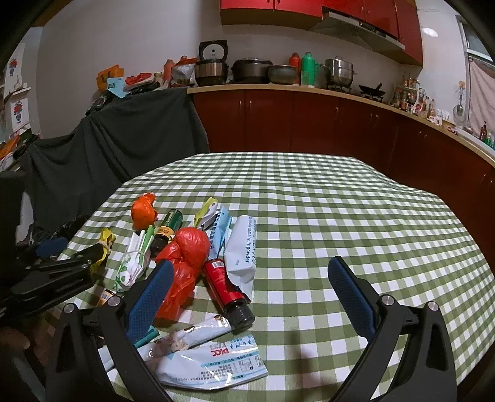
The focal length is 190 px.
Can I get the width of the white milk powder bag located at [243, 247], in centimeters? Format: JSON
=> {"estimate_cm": 3.0}
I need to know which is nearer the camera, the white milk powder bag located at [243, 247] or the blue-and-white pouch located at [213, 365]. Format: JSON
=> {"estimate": "blue-and-white pouch"}
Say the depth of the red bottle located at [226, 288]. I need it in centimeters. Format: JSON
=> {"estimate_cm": 15.1}
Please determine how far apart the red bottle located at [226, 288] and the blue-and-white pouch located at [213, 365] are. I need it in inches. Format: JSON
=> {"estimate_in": 2.7}
